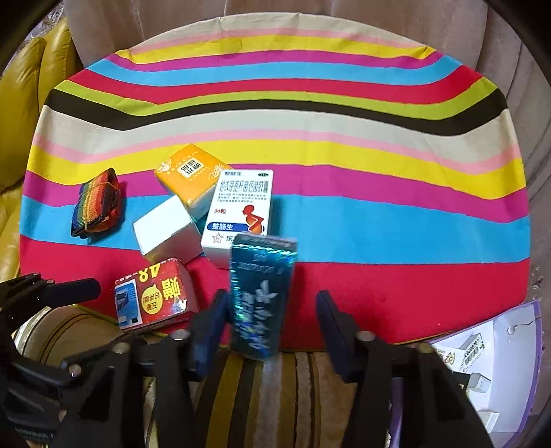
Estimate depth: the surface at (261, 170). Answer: That's 6.0 in.
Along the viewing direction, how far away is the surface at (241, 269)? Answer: 3.7 in, roughly.
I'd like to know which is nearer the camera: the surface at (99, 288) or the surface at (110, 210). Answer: It's the surface at (99, 288).
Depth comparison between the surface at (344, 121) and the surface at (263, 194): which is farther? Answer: The surface at (344, 121) is further away.
